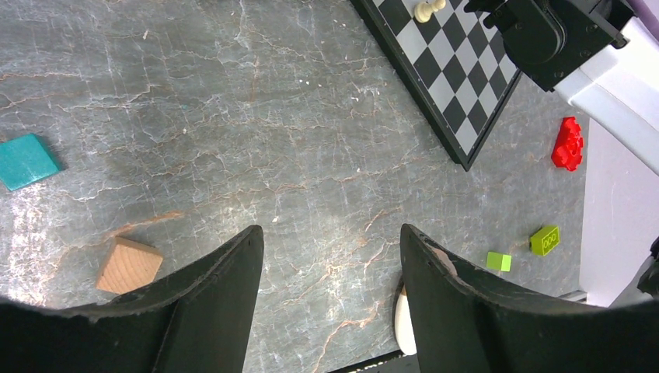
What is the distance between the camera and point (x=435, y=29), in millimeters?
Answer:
387
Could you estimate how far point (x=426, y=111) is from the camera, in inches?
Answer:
15.5
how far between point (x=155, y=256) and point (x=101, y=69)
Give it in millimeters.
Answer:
132
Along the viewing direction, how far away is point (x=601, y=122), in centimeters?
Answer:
26.6
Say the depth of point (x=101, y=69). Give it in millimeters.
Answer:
227
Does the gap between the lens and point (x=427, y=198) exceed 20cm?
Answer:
Yes
